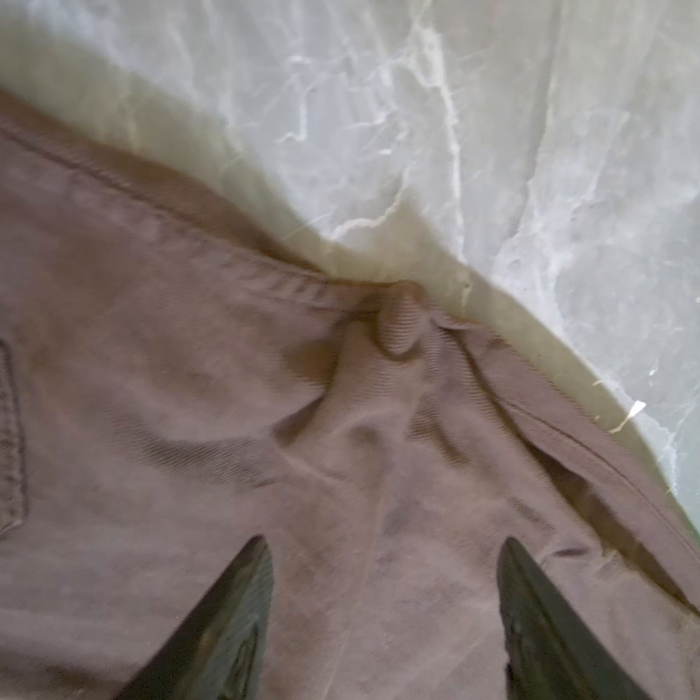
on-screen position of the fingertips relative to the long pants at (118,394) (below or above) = below
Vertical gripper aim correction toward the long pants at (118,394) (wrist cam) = up
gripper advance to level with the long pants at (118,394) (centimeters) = 5.2
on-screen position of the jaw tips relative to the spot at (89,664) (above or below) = above
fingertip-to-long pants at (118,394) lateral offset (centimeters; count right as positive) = -9.0
